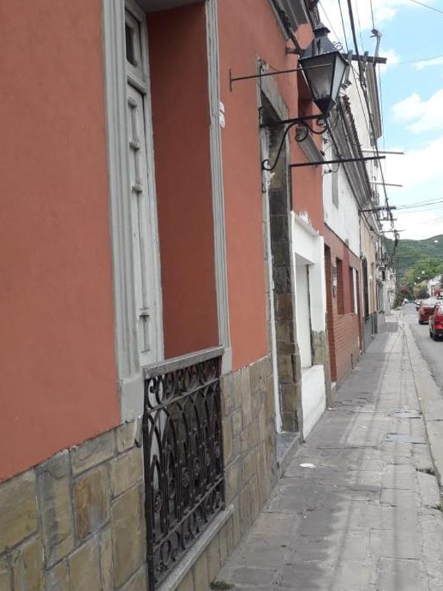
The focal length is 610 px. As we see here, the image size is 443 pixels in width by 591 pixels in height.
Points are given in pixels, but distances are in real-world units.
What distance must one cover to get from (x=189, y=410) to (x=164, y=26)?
2.45 m

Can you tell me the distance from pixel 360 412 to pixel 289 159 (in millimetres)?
4096

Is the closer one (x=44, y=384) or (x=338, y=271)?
(x=44, y=384)

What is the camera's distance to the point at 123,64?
256 cm

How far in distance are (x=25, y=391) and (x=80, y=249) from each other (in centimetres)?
57

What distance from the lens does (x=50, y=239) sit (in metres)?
1.98

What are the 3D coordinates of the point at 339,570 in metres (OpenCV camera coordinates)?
(0.73, 1.70, 3.68)

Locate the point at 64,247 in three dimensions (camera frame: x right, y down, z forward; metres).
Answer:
(-0.53, -0.16, 2.06)

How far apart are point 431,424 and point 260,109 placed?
5.09 m

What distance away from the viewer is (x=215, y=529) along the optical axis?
351 centimetres

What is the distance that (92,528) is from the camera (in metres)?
2.16

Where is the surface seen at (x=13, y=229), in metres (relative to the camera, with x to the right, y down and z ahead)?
(-0.60, -0.19, 1.79)

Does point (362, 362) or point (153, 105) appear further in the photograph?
point (362, 362)

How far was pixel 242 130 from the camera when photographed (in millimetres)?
4748

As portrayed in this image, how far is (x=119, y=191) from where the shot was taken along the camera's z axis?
247 centimetres

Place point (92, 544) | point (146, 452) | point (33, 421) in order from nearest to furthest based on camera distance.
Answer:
point (33, 421)
point (92, 544)
point (146, 452)

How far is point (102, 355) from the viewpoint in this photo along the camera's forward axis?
7.47 feet

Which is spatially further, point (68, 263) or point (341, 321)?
point (341, 321)

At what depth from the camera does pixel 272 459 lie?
5.12 m

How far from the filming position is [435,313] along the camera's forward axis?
22535mm

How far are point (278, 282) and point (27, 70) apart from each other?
4843 millimetres

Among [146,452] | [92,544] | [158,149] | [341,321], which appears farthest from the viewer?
[341,321]

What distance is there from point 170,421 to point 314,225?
6079 mm
